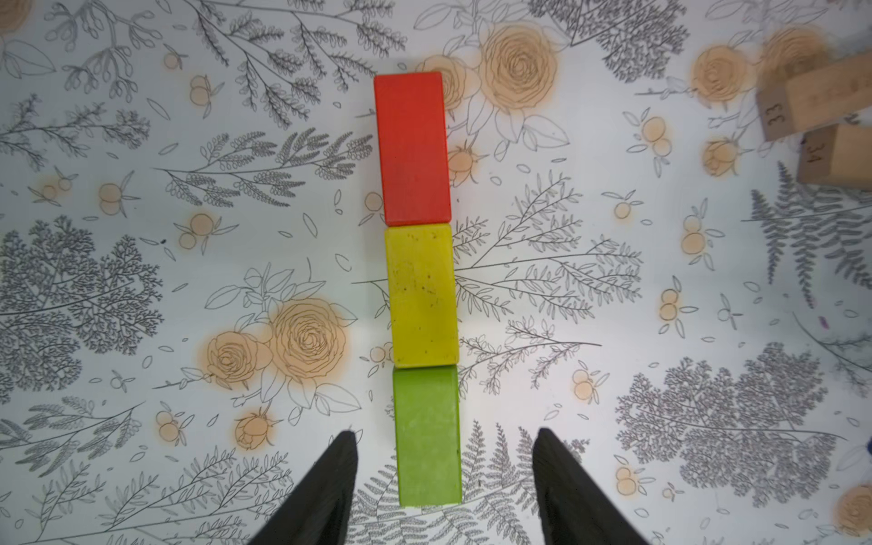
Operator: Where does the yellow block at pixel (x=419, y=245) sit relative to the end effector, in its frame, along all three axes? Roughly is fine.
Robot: The move is 1 cm left, 4 cm up and 6 cm forward.
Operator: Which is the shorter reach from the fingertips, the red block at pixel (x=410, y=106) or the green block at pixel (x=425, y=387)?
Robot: the green block
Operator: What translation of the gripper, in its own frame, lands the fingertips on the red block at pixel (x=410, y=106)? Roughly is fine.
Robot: Measured from the fingertips in the gripper frame, the red block at pixel (x=410, y=106) lies 1 cm left, 9 cm up and 8 cm forward.
